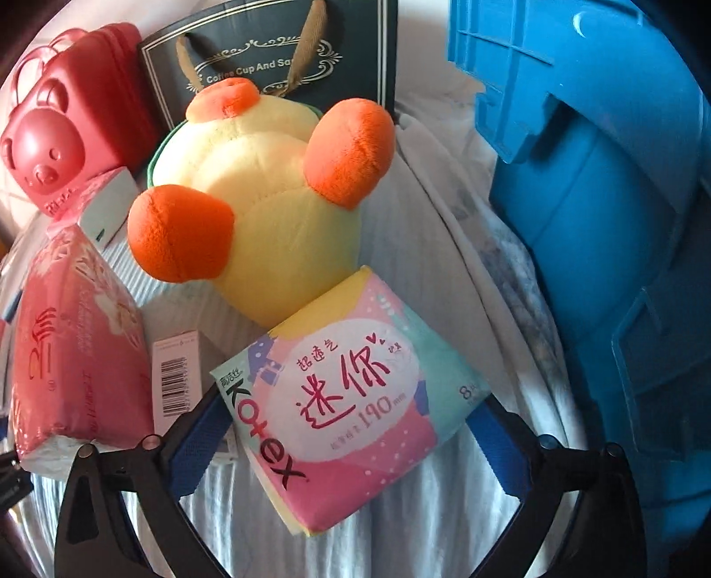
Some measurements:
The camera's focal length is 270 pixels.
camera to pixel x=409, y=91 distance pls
That's 323mm.
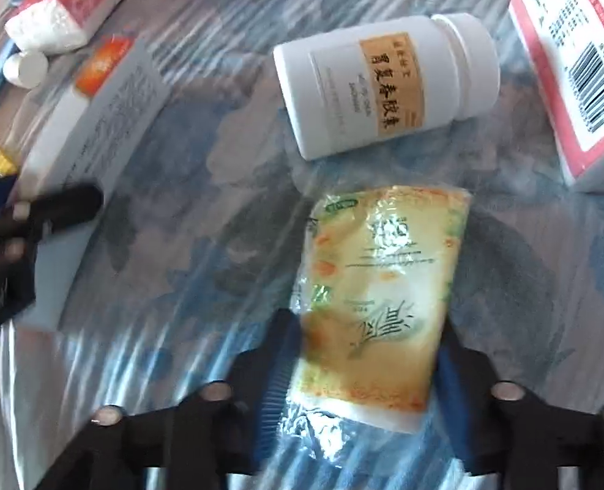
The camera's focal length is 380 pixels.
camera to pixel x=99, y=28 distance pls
That's 210mm.
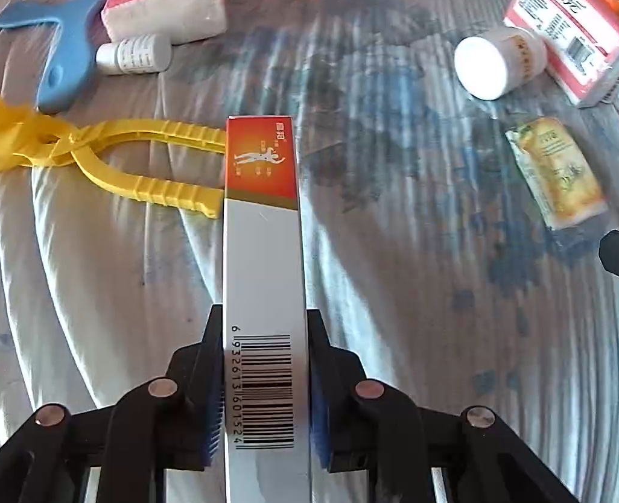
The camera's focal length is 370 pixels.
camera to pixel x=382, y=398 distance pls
That's 77mm.
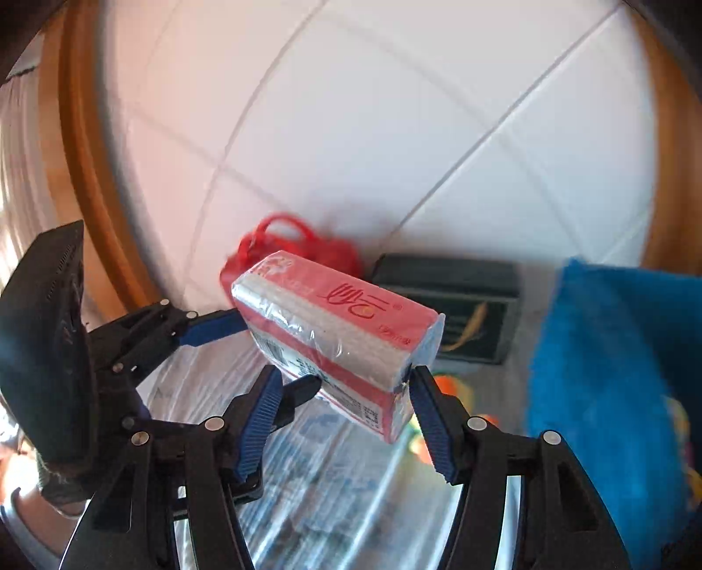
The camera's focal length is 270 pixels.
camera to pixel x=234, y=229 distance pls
That's 615mm.
